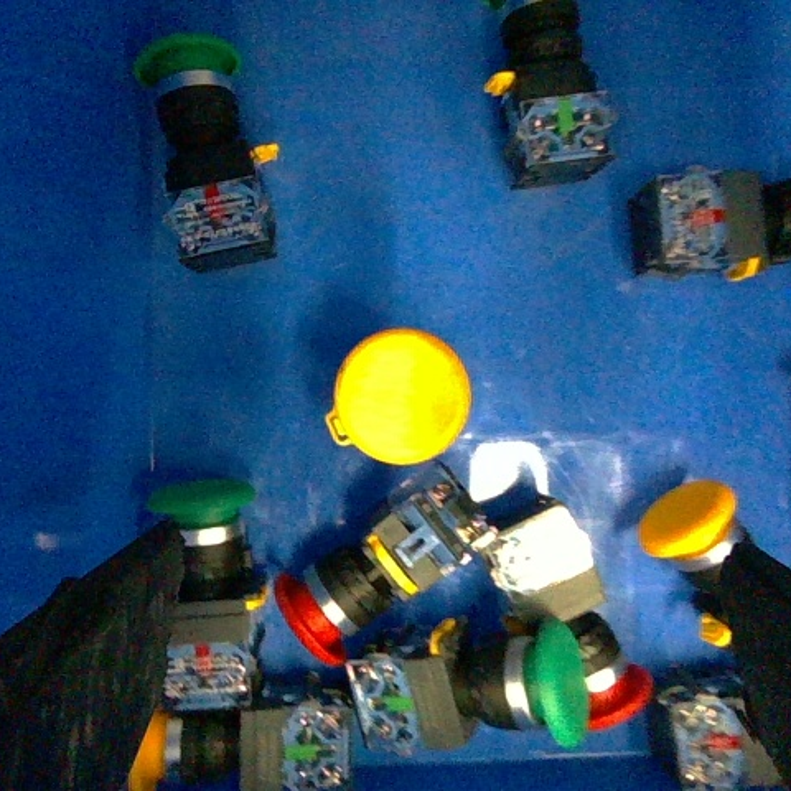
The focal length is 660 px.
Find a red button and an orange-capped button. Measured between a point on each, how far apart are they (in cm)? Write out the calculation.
Red button: at (358, 587), depth ≈ 22.1 cm
Orange-capped button: at (688, 521), depth ≈ 22.9 cm
Difference across the image ≈ 11.7 cm
Depth difference = 22.9 − 22.1 = 0.8 cm
Total distance = √(difference across the image² + depth difference²) = √(11.7² + 0.8²) = 11.7 cm
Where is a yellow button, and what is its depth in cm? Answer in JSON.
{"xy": [402, 397], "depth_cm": 18.1}
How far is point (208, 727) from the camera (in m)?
0.225
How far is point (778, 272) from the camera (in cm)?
25.6
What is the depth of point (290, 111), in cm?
25.4
